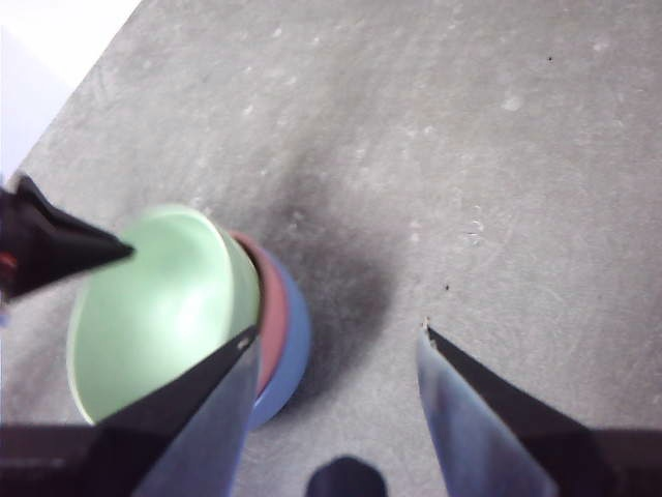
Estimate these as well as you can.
Depth reading at the red bowl near (271, 312)?
[1] 10.9 centimetres
[2] 47.3 centimetres
[3] 29.0 centimetres
[4] 17.7 centimetres
Answer: 3
How much distance separates the camera from point (121, 91)?
[1] 75.1 centimetres
[2] 209.0 centimetres
[3] 125.3 centimetres
[4] 348.8 centimetres
Answer: 1
Estimate the camera's range to the green bowl near (156, 312).
[1] 34.2 centimetres
[2] 18.0 centimetres
Answer: 1
Estimate depth: point (221, 444).
[1] 15.2 centimetres
[2] 9.8 centimetres
[3] 23.5 centimetres
Answer: 2
I'm wondering how far the red bowl near (271, 312) is from the green bowl near (156, 312).
[1] 3.1 centimetres
[2] 5.7 centimetres
[3] 19.4 centimetres
[4] 10.5 centimetres
Answer: 4
